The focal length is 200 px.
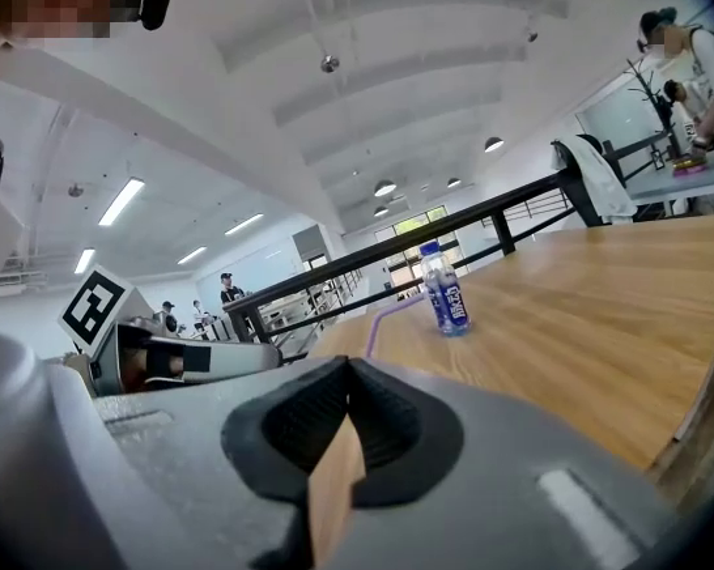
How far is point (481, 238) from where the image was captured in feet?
22.068

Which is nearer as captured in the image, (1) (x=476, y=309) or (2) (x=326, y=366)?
(2) (x=326, y=366)

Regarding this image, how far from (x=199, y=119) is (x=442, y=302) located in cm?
189.5

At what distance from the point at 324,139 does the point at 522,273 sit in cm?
443.9

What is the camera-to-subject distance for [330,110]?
277.6 cm

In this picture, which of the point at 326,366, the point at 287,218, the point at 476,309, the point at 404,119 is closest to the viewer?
the point at 326,366

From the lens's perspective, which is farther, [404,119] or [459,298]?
[404,119]

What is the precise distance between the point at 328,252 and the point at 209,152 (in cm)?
456.8

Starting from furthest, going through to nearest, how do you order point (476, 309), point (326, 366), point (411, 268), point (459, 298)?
point (411, 268) > point (476, 309) > point (459, 298) > point (326, 366)

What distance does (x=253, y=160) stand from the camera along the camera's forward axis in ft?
5.541

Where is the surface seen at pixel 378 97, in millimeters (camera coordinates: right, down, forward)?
(470, -3495, 2767)

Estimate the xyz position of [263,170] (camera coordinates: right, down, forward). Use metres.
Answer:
(-1.066, -1.295, 1.887)

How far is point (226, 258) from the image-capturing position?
5562 mm

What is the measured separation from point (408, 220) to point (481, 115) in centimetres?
428.5

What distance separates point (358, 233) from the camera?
709.4cm

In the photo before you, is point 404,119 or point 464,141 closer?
point 404,119

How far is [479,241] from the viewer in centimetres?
676.3

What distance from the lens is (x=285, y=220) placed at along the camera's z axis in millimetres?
5558

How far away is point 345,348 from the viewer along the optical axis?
23.70 inches

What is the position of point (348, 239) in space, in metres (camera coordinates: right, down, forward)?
(-0.302, -1.643, 7.066)

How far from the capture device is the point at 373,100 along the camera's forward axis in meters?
2.805

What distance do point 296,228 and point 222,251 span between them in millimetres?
2604

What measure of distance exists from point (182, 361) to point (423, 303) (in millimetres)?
694
